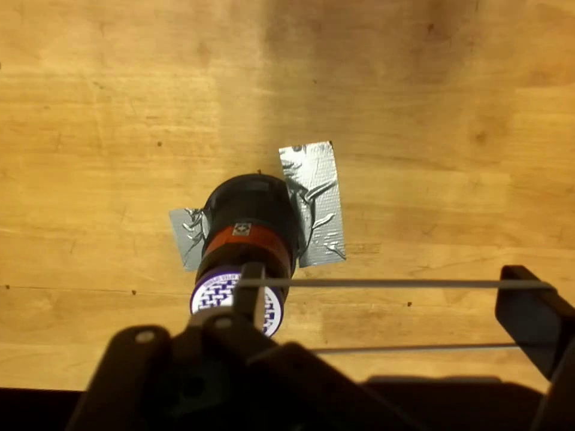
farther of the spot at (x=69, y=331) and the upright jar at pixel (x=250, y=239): The spot at (x=69, y=331).
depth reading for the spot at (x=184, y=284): 46.3 cm.
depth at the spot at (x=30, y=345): 50.5 cm.
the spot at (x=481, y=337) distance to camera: 47.7 cm.
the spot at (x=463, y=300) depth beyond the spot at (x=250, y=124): 6.9 cm.
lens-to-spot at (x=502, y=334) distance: 47.5 cm.
